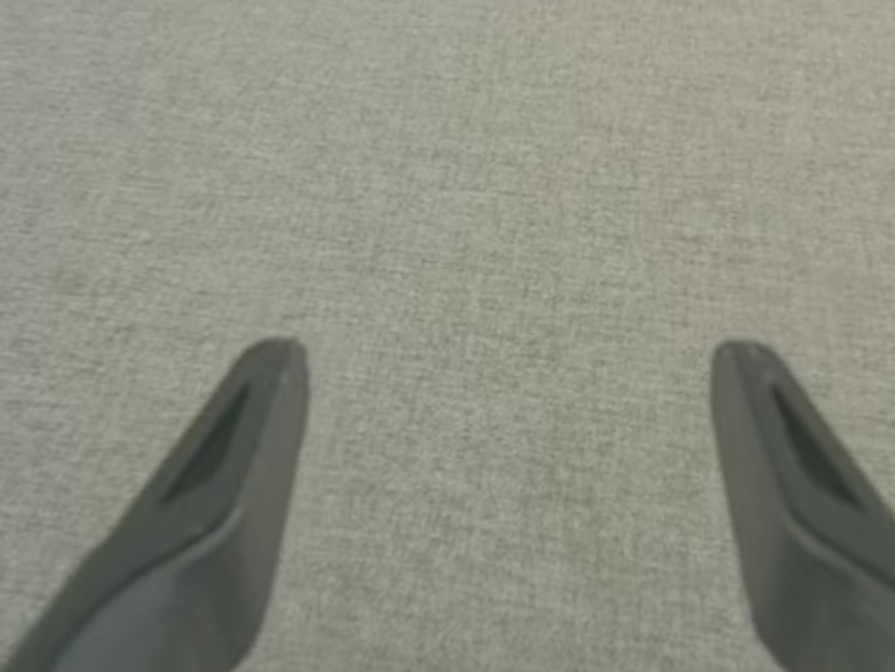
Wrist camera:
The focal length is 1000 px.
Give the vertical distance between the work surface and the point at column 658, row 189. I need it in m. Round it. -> around 0.00 m
